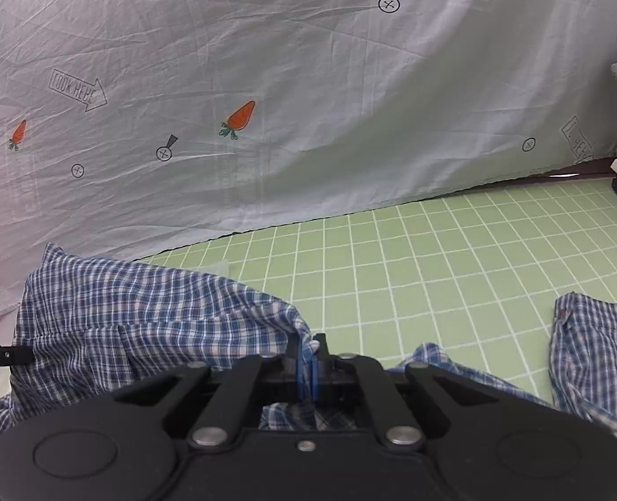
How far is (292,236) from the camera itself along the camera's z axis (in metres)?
0.501

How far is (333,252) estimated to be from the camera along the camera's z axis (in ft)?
1.475

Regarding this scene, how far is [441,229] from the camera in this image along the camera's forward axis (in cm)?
43.9

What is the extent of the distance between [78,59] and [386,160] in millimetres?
534

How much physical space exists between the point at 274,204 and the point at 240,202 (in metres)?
0.058

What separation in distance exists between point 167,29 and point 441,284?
19.97 inches

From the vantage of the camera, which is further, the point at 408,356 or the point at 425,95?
the point at 425,95

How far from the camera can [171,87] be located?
0.423 metres

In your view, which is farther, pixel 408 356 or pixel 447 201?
pixel 447 201

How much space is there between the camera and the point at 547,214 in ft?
1.344

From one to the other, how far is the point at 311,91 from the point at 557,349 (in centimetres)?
44.0

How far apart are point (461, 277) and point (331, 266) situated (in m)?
0.165

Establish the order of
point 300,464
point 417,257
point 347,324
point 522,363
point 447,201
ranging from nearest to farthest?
point 300,464, point 522,363, point 347,324, point 417,257, point 447,201

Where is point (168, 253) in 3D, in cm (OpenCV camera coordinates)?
(-24.6, 0.4, 54.3)

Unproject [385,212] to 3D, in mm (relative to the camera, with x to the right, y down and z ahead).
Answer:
(118, -59, 498)

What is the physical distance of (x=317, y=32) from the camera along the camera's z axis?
1.240ft

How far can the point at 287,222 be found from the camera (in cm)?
53.4

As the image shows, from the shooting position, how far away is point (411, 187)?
0.498 meters

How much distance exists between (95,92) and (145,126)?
0.116 m

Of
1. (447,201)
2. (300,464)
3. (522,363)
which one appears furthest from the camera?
(447,201)

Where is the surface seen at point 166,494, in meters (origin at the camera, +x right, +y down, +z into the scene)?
(-0.023, 0.039, 0.039)

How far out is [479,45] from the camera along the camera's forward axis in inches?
13.70

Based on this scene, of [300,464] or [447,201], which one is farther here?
[447,201]
